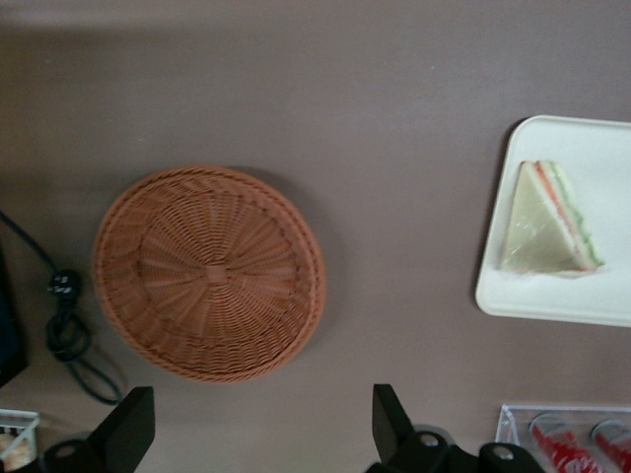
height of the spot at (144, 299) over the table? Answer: 20 millimetres.
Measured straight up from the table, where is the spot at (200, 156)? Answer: 0 millimetres.
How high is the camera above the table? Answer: 496 millimetres.
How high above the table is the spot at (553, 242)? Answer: 65 millimetres.
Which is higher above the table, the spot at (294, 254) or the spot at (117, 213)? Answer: The spot at (117, 213).
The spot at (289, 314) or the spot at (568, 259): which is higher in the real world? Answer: The spot at (568, 259).
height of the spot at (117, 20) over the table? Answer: 0 millimetres.
